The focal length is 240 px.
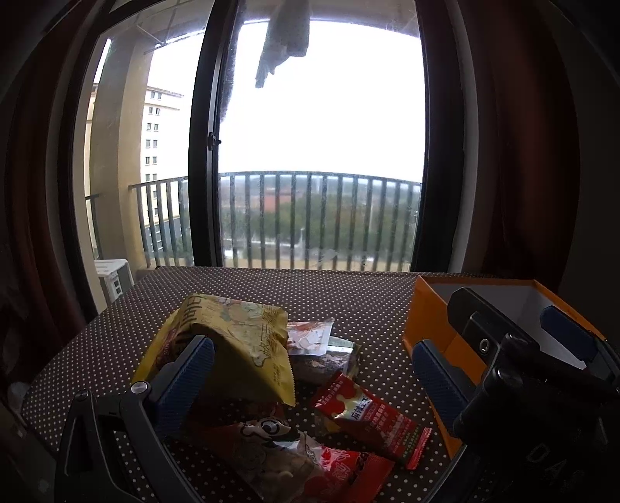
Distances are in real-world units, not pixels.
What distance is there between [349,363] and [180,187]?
2309mm

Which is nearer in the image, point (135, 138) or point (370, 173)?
point (370, 173)

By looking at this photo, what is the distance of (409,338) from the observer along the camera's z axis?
34.6 cm

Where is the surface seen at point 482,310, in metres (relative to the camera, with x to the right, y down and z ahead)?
(0.067, 0.017, 0.078)

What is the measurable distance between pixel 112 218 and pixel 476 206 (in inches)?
114.40

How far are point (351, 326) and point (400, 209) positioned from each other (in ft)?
1.792

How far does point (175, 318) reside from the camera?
0.780 ft

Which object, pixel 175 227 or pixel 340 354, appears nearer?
pixel 340 354

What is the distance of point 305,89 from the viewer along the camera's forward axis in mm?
603

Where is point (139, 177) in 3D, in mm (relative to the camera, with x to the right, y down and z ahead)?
(-1876, -983, 1938)

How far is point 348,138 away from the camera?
0.683 meters

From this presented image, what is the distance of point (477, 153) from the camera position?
1.787 feet

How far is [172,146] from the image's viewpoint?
172.7 cm

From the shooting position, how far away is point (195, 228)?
0.686 metres

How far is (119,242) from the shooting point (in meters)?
1.921

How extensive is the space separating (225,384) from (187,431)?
7.3 cm

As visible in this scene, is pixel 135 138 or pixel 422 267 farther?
pixel 135 138

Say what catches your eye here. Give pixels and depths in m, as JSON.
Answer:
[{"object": "dotted desk", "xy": [349, 294], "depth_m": 0.514}, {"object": "cartoon bag", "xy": [295, 457], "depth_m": 0.143}, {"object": "yellow bag", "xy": [240, 341], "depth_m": 0.209}, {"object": "red packet", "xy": [368, 418], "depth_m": 0.200}]
